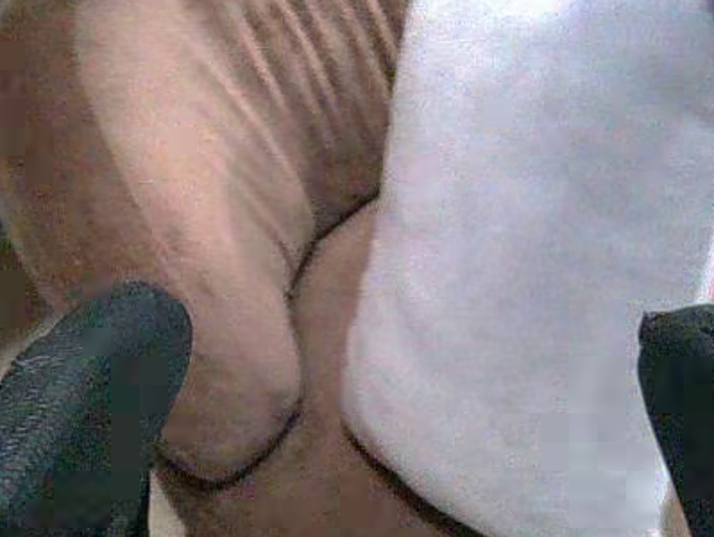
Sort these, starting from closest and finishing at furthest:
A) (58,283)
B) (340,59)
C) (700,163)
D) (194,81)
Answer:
1. (700,163)
2. (58,283)
3. (194,81)
4. (340,59)

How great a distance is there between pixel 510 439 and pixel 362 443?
13.3cm

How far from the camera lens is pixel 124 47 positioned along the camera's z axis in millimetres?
579

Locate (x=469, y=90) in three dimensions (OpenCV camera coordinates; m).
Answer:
(0.071, -0.112, 0.460)

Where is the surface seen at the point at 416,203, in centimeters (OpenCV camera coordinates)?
(3.9, -4.4, 48.8)

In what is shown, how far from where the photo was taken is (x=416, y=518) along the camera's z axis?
0.533 meters

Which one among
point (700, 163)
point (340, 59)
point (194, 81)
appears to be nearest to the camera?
point (700, 163)

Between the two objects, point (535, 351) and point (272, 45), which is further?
point (272, 45)

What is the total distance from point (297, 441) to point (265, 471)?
0.035m

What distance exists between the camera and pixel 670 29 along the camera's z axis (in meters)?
0.387

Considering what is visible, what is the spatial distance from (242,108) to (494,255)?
33.4cm

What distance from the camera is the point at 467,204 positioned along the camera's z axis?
457 millimetres

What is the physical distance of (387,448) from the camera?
506 mm

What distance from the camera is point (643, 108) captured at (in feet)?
1.317

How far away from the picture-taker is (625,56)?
40.7 cm

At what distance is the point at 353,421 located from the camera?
21.23 inches

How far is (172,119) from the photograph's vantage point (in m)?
0.582

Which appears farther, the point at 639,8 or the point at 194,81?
the point at 194,81

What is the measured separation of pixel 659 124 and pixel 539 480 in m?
0.219

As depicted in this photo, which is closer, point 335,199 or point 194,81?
point 194,81

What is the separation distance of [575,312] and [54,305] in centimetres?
33.4

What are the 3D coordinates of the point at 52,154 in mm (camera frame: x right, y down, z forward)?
(-211, -79, 501)

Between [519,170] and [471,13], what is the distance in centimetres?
11.3
